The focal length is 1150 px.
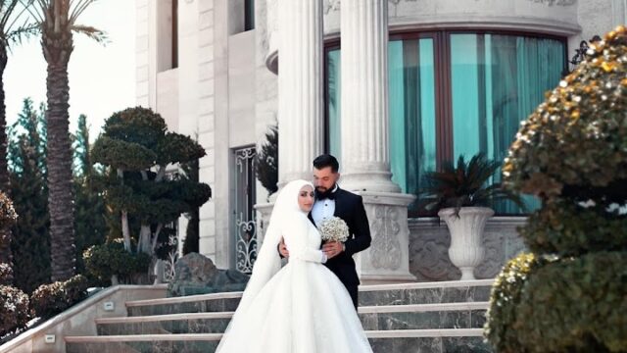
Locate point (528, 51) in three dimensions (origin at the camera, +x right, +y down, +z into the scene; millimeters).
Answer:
(3173, -1843, 17016)

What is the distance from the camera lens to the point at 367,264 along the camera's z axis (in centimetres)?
1498

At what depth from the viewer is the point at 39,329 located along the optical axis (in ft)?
50.8

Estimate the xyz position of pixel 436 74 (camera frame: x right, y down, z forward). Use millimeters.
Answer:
(1801, -1499, 16891)

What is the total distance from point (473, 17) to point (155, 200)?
18.2ft

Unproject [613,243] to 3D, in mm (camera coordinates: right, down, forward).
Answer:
(1658, 370, 6367)

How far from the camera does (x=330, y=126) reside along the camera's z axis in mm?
17359

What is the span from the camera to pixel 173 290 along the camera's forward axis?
52.7ft

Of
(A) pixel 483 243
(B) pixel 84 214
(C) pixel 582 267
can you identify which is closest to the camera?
(C) pixel 582 267

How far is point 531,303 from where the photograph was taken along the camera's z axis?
616 centimetres

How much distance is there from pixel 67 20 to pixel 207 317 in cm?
673

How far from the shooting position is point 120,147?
56.6ft

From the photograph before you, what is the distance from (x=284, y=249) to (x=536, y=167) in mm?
3179

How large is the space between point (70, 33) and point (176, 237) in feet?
17.3

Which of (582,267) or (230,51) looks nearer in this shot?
(582,267)

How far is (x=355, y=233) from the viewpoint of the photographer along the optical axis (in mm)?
9031

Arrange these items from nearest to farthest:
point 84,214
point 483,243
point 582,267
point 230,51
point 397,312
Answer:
point 582,267 < point 397,312 < point 483,243 < point 230,51 < point 84,214

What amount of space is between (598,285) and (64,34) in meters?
14.0

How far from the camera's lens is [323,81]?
17.4 metres

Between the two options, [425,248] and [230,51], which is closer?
[425,248]

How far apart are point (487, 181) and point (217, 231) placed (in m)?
6.45

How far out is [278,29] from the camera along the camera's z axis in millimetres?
17422
